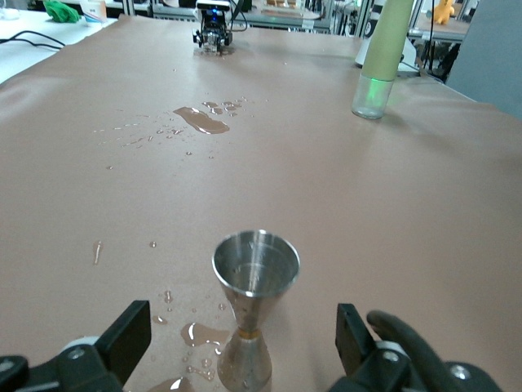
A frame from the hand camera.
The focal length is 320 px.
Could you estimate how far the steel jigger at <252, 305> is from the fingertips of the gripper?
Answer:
My estimate: 0.008 meters.
